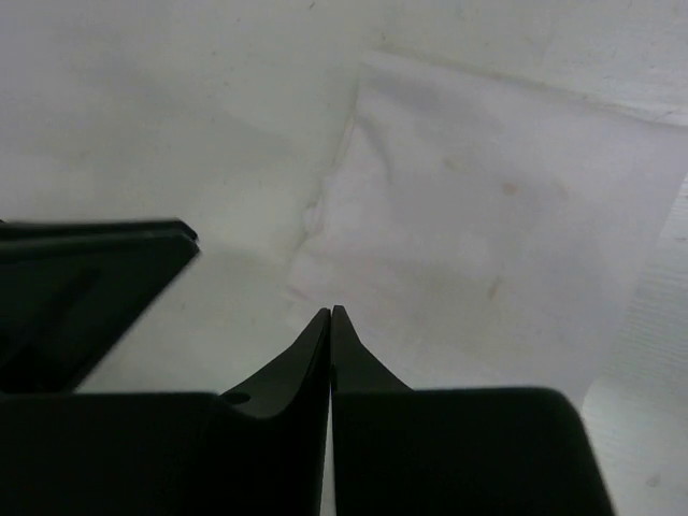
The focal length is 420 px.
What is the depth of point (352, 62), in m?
0.257
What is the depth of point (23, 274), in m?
0.147
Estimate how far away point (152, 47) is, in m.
0.315
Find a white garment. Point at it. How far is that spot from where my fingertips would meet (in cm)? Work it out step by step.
Where the fingertips would meet: at (331, 316), depth ≈ 14.9 cm
White garment: at (484, 226), depth ≈ 23.5 cm
Ahead = object depth − fingertip depth = 23.5 − 14.9 = 8.6 cm
Right of the fingertips ≈ 8.2 cm
Down from the fingertips ≈ -3.9 cm
Total distance = √(ahead² + right² + down²) = √(8.6² + 8.2² + (-3.9)²) = 12.5 cm
